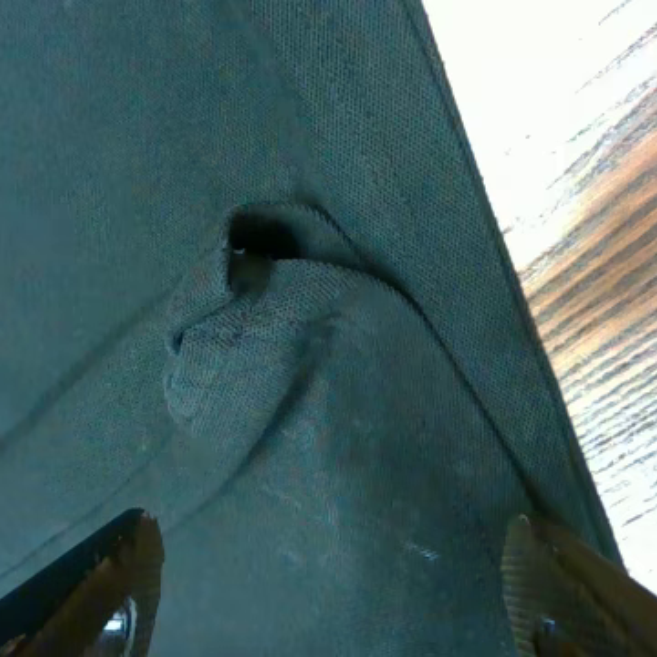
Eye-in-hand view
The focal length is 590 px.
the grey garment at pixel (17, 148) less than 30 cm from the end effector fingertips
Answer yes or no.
Yes

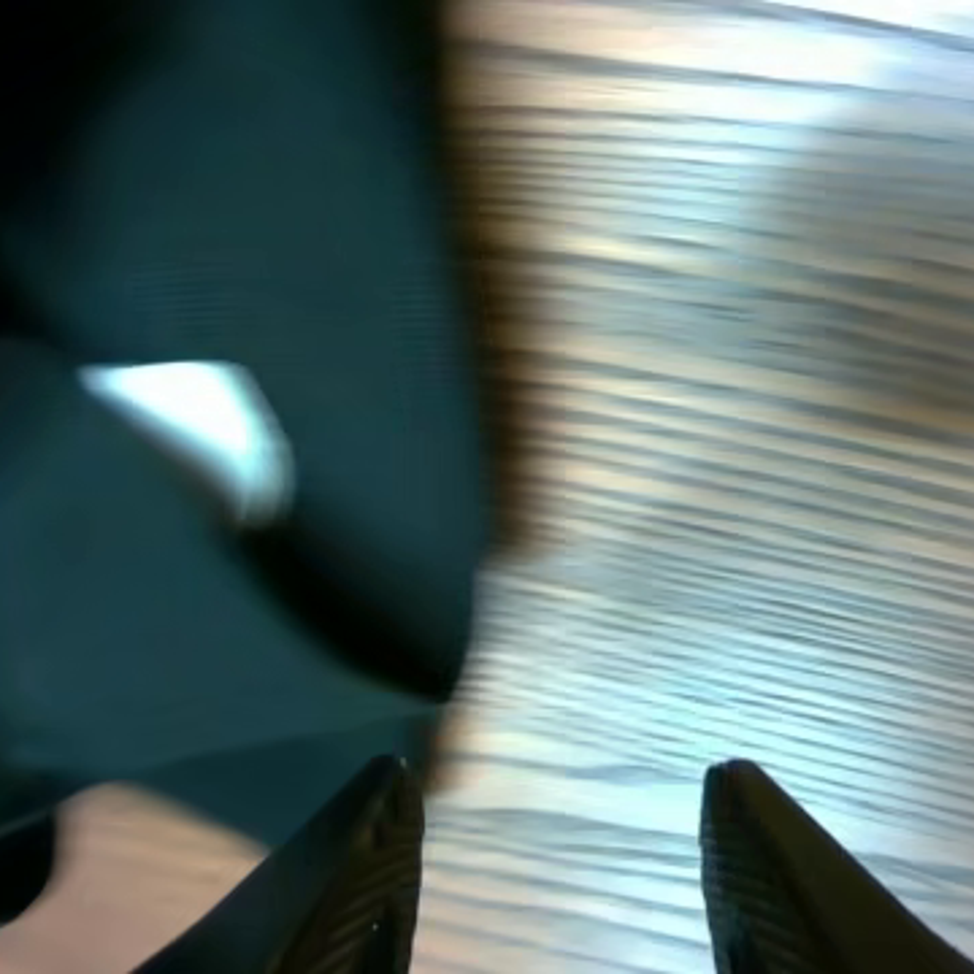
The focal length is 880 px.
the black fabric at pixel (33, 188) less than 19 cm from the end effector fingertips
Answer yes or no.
Yes

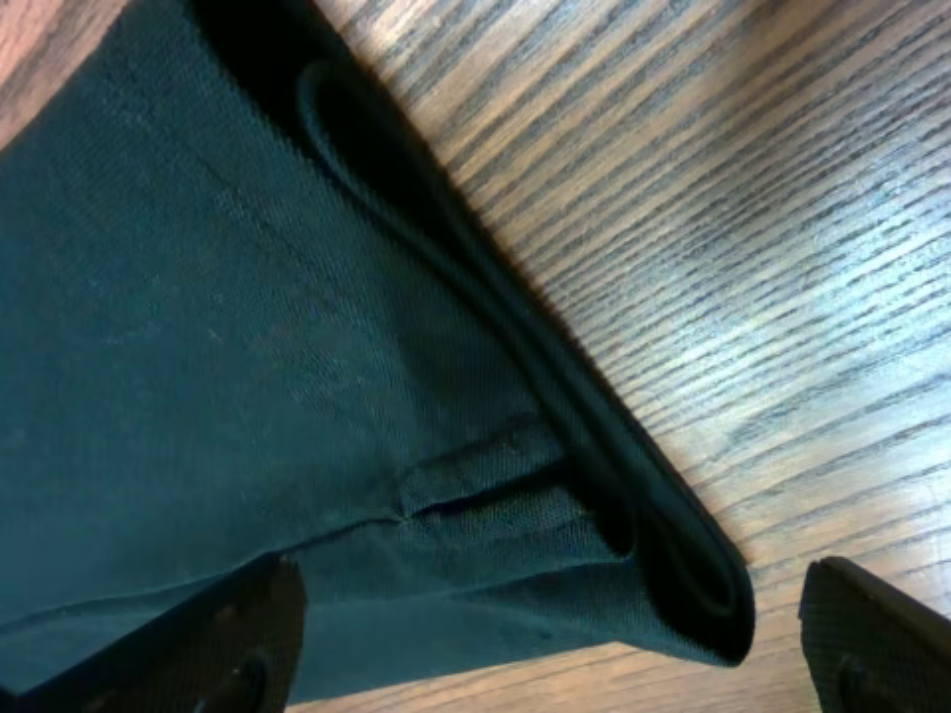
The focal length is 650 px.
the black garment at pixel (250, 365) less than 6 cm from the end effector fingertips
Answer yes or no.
No

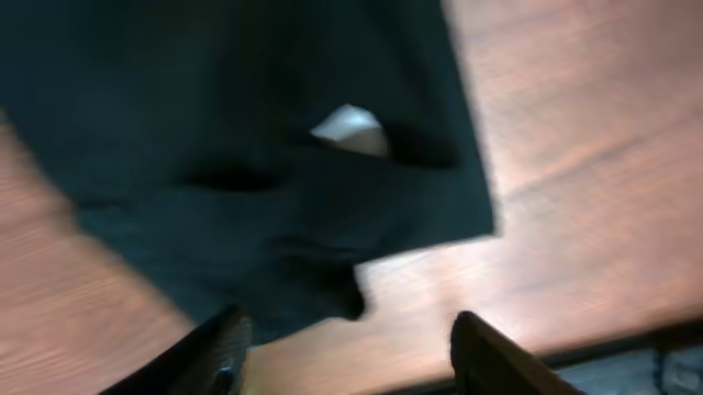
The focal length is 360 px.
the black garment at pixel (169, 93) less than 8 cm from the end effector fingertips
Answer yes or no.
No

